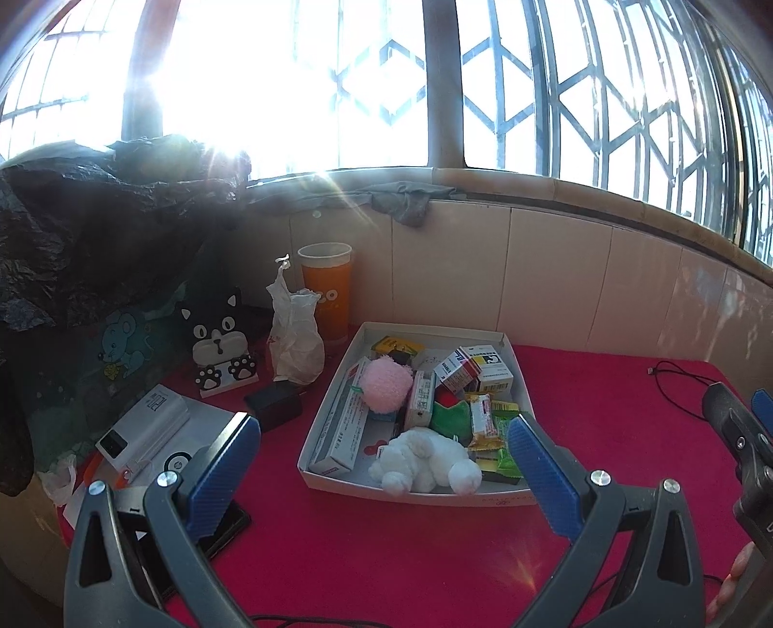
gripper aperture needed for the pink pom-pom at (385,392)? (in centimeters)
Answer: 5.9 centimeters
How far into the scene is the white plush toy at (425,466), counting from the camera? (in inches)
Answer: I'd estimate 9.9 inches.
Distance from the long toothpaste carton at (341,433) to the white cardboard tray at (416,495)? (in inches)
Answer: 4.0 inches or so.
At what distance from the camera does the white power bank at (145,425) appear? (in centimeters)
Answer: It's about 27.8 centimeters away.
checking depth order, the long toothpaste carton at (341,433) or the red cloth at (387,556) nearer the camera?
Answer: The nearer one is the red cloth.
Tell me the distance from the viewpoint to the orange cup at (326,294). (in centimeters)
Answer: The camera is 46.9 centimeters from the orange cup at (326,294).
